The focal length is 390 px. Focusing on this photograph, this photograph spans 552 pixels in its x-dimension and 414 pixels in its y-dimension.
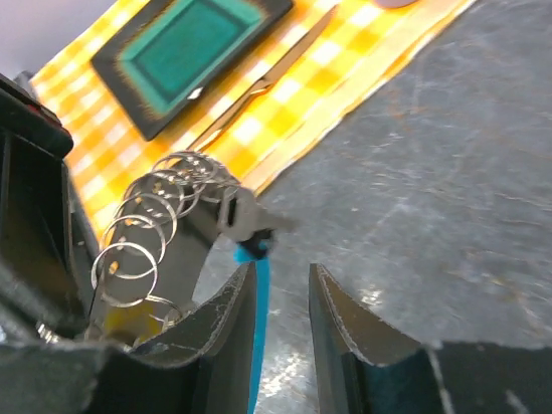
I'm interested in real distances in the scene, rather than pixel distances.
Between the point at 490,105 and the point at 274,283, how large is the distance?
0.684 ft

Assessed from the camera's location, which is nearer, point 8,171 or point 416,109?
point 8,171

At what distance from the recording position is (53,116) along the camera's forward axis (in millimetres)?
171

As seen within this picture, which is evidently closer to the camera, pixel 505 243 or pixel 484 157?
pixel 505 243

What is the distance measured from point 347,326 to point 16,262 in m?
0.098

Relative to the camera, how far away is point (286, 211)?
32.2cm

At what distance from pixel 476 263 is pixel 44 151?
0.243 meters

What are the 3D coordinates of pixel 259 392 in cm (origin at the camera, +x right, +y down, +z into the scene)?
(-1.1, 12.9, 26.9)

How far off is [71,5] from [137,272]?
636 millimetres

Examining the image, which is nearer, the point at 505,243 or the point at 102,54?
the point at 505,243

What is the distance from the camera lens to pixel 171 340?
0.080m

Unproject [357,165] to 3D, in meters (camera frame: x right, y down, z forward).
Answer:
(0.065, -0.033, 0.312)

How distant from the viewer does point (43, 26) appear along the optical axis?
618mm

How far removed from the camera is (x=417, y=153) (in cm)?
29.5

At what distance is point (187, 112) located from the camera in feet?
1.377

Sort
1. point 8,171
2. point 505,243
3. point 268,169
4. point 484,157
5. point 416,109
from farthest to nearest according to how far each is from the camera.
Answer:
point 268,169 → point 416,109 → point 484,157 → point 505,243 → point 8,171

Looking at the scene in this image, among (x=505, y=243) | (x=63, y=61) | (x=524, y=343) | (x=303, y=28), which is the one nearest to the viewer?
(x=524, y=343)

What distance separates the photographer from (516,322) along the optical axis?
0.729ft

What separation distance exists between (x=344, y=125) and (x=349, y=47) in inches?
3.30

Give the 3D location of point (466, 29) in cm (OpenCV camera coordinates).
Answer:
(15.8, -14.7, 32.3)

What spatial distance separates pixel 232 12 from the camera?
0.448 meters

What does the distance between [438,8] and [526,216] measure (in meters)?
0.203

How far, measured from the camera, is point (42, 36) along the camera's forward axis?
2.050 feet
